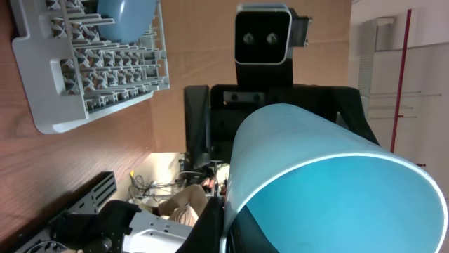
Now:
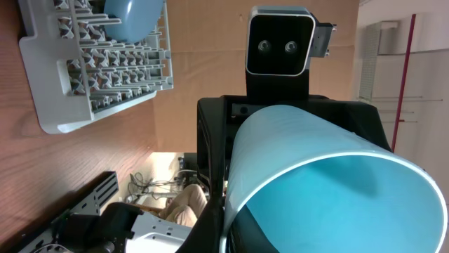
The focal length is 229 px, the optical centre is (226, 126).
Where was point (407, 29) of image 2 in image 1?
[404, 25]
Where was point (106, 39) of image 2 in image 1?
[100, 39]
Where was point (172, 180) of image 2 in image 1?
[173, 182]
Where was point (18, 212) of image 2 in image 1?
[16, 211]
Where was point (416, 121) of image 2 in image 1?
[415, 116]
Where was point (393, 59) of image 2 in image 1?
[390, 55]
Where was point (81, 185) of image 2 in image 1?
[78, 185]
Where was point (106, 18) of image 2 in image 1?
[99, 18]
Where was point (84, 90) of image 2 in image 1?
[78, 89]
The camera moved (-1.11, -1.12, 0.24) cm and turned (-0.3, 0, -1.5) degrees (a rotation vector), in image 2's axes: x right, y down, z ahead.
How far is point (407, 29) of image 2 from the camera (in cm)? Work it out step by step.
In image 1: (404, 25)
Lens distortion: small
Corrected for the turn = (404, 25) rotated by (0.3, 0, 1.5) degrees = (407, 28)
Shift in y = 28 − 29 = -1 px, too small to triangulate
Depth ≈ 268.4 cm
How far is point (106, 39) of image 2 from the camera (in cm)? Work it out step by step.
In image 1: (100, 39)
Lens distortion: small
Corrected for the turn = (100, 39) rotated by (0.3, 0, 1.5) degrees = (102, 34)
Shift in y = 34 − 39 = -5 px, too small to triangulate
Depth ≈ 58.8 cm
